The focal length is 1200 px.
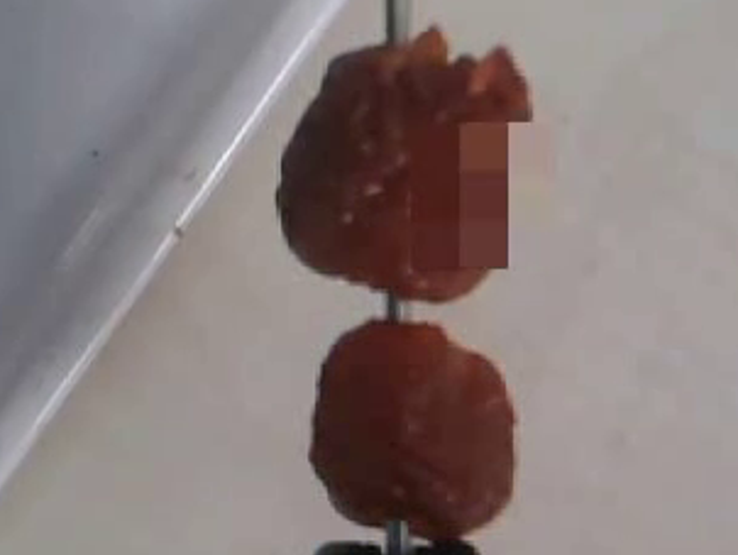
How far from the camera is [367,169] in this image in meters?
0.11

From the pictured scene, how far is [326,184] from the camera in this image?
108mm

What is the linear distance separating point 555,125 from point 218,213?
0.05m

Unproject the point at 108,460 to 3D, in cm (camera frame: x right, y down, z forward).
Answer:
(-4.0, 2.8, 18.7)

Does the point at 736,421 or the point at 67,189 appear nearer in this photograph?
the point at 736,421

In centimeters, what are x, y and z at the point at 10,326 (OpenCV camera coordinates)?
(-5.6, 0.8, 19.1)

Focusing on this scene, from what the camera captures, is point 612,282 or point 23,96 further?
point 23,96

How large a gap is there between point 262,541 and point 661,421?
61mm

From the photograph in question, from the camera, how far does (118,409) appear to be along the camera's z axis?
18.7 centimetres

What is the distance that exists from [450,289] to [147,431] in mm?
91

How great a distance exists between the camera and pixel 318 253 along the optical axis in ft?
0.36

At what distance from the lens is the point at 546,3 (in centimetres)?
18.3

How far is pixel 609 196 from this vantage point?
0.583 feet

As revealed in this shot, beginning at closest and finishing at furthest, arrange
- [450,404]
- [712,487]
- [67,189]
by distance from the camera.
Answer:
[450,404]
[712,487]
[67,189]

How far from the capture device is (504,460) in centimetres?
11.5

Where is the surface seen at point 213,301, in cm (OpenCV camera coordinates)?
(-2.4, 0.4, 18.7)

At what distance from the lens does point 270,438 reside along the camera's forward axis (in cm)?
18.2

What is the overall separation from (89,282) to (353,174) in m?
0.09

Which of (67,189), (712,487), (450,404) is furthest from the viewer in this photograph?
(67,189)

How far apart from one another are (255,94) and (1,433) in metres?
0.06

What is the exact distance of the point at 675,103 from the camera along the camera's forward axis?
178 mm

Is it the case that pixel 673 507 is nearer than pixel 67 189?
Yes
